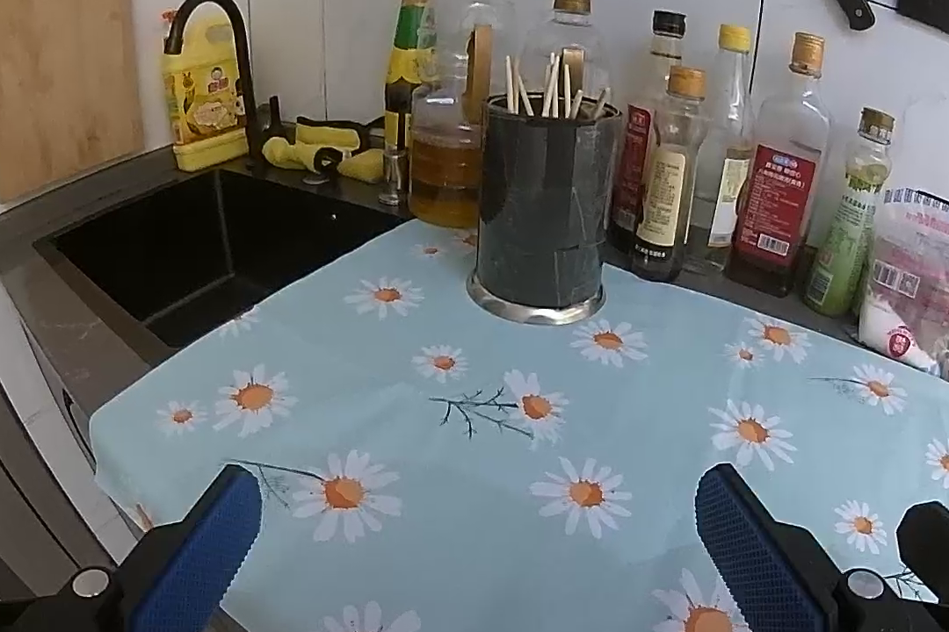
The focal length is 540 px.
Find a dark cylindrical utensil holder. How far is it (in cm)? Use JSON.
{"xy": [547, 172], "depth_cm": 36.9}
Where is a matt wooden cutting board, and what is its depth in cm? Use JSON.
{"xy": [54, 41], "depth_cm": 49.7}
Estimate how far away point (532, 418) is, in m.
0.338
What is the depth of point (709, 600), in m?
0.225
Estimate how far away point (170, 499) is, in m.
0.263
